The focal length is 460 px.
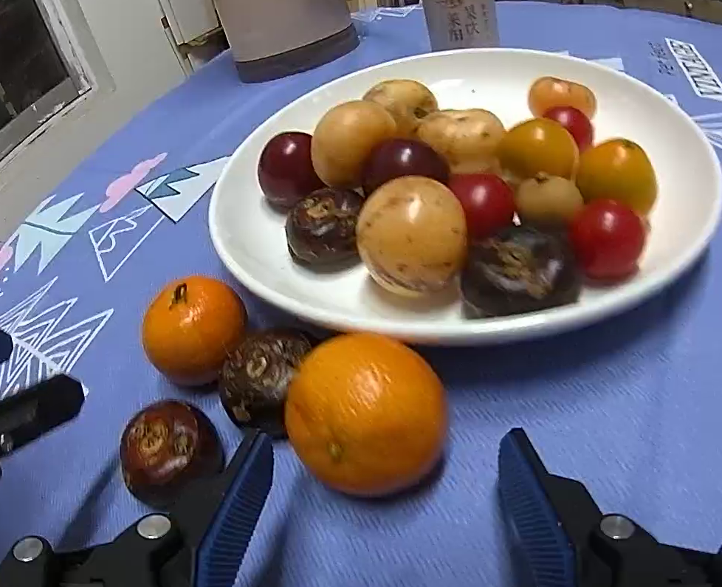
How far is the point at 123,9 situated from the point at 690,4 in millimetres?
1699

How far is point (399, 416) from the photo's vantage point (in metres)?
0.111

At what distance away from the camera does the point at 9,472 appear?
174mm

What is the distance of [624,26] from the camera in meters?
0.402

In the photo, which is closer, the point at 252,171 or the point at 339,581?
the point at 339,581

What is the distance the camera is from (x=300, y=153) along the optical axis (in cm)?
21.7

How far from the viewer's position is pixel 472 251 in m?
0.156

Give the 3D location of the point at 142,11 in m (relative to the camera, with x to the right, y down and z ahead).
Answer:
(-0.740, -0.955, 1.176)

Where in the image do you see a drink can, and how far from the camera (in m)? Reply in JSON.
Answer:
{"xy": [458, 11], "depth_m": 0.327}

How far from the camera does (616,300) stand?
11.9 cm

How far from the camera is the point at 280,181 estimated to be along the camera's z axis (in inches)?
8.70

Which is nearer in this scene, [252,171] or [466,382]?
[466,382]

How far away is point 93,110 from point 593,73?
4.666ft

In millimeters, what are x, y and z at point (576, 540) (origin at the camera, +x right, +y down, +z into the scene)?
(40, 45, 68)

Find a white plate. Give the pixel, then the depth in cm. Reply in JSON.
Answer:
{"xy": [680, 253], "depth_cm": 12.6}

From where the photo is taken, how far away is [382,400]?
0.366 feet

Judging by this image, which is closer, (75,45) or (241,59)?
(241,59)

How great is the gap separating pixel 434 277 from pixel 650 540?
0.108 meters

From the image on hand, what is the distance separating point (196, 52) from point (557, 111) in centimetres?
161.0
